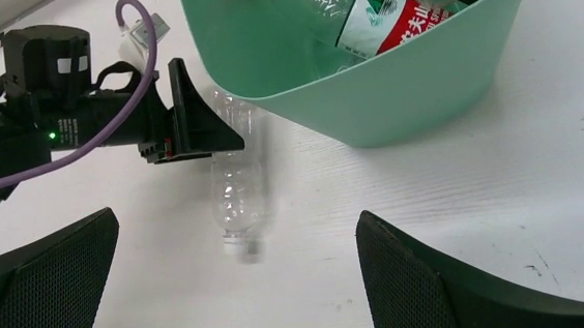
If I wanted my jaws lined up with the mint-green bin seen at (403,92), how far would I slide sideways?
Options: 110 mm to the left | 110 mm to the right
Answer: 110 mm to the right
Give the depth of the mint-green bin relative to the camera.
Options: 691 mm | 281 mm | 441 mm | 1084 mm
Answer: 281 mm
